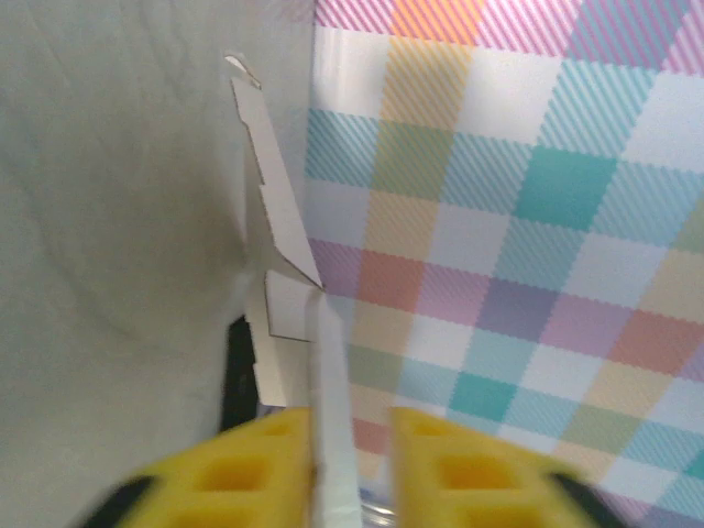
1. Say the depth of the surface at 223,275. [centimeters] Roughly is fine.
38 cm or so.
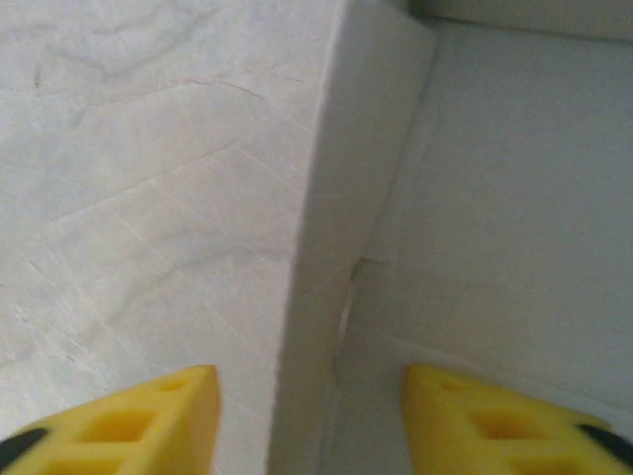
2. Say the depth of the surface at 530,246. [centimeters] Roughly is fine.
13 cm or so.
